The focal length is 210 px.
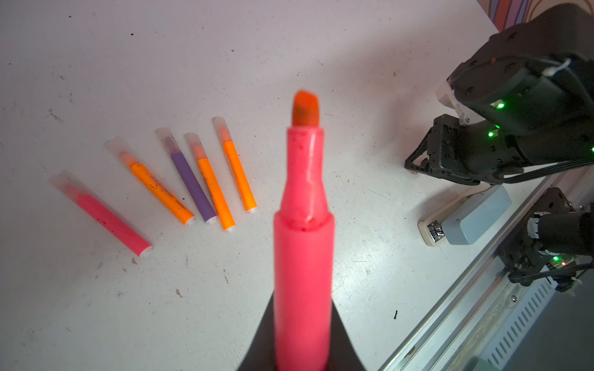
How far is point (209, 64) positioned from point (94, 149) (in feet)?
0.609

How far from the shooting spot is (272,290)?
27.5 centimetres

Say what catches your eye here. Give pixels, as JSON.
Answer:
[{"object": "neon pink pen", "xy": [303, 225]}]

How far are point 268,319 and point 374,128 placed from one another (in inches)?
13.29

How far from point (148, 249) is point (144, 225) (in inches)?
1.16

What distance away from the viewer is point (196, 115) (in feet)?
0.976

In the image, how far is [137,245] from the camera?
0.800 feet

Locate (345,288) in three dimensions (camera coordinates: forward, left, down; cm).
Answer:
(29.4, -6.5, 14.1)

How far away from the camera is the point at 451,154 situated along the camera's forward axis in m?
0.248

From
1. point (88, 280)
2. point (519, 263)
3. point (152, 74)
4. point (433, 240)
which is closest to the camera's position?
point (88, 280)

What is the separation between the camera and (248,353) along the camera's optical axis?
6.5 cm

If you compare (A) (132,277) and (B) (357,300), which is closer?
(A) (132,277)

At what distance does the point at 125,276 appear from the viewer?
0.805 ft

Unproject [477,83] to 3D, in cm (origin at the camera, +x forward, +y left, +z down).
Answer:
(16.9, -14.5, -7.5)

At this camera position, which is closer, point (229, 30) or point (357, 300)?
point (357, 300)

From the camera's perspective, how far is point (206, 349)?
24.8cm

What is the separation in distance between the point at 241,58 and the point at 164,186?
21.3 centimetres

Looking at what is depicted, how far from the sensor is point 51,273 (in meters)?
0.232
